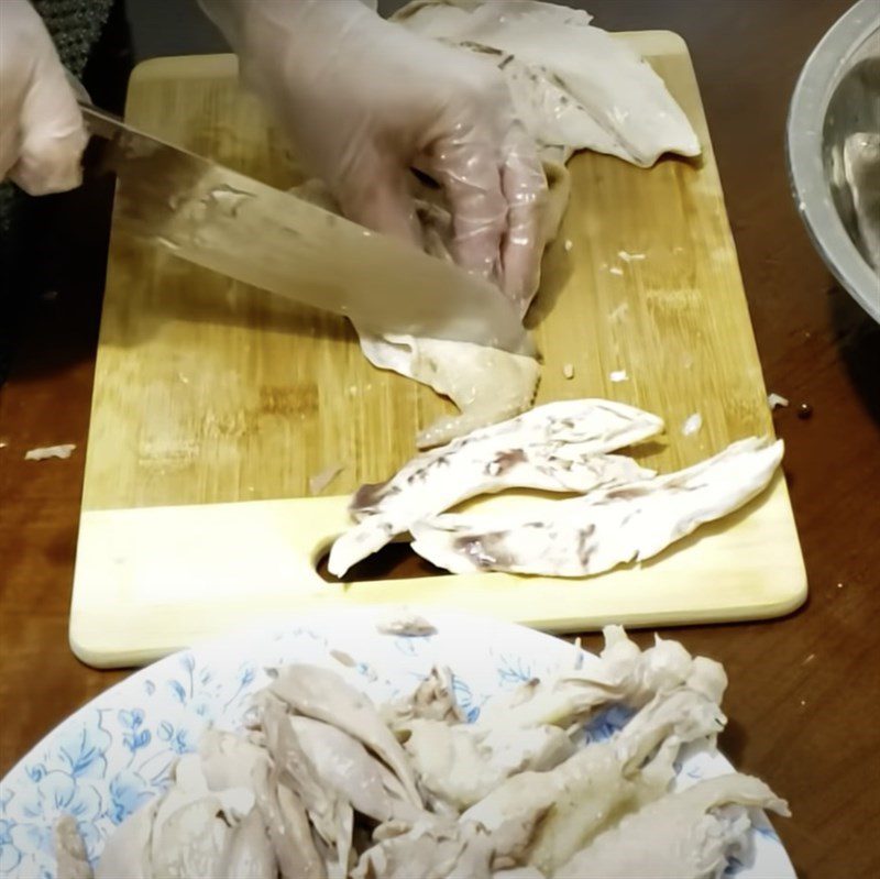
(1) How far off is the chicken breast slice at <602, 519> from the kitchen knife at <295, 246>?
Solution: 6.1 inches
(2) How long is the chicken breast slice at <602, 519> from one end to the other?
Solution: 5.0 inches
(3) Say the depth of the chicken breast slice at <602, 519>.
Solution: 24.5 inches
